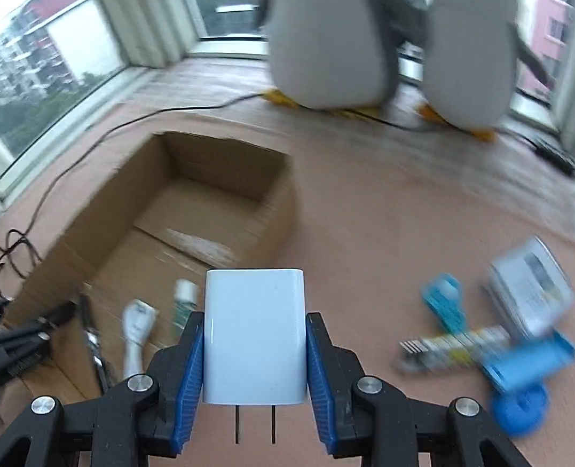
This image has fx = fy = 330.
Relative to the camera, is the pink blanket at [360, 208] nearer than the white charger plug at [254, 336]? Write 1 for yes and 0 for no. 0
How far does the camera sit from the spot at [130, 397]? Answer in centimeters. Estimated at 6.7 centimeters.
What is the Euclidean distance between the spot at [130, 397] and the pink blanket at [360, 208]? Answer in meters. The distance is about 0.263 meters.
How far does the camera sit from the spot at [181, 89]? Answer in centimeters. 50.3 centimeters, roughly.
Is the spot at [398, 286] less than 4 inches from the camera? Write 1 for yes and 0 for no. 0
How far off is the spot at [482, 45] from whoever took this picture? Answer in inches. Depth: 9.7 inches.
